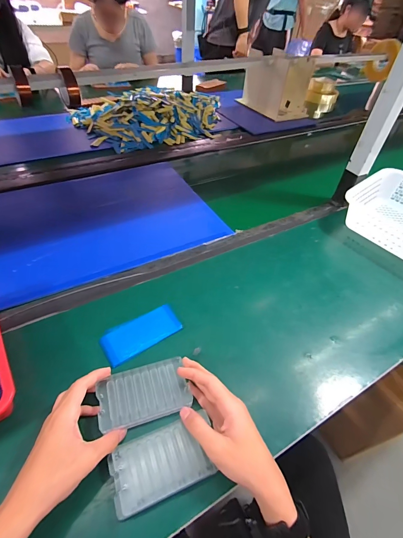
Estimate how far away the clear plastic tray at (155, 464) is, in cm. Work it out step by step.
Opposite edges: (115, 513), (213, 464)
Real size ≈ 13.1 cm
Size in pixels = √((213 − 115)² + (513 − 464)²) = 110 px
Focal length ≈ 280 px
Distance from the camera = focal length × real size / size in pixels = 280 × 13.1 / 110 = 33.3 cm
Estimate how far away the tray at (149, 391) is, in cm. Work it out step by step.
Opposite edges: (97, 418), (191, 392)
Real size ≈ 13.3 cm
Size in pixels = √((191 − 97)² + (418 − 392)²) = 98 px
Distance from the camera = focal length × real size / size in pixels = 280 × 13.3 / 98 = 38.0 cm
